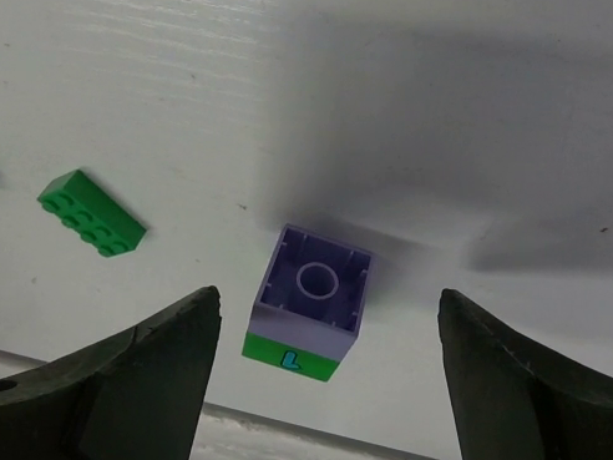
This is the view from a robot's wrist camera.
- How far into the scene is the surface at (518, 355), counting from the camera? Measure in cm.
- 8.7 cm
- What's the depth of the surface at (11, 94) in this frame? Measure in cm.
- 14.8 cm
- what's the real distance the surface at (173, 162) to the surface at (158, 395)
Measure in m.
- 0.073 m
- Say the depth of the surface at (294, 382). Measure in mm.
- 257 mm
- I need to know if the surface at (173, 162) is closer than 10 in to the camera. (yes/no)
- yes
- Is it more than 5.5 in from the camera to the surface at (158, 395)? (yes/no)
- no
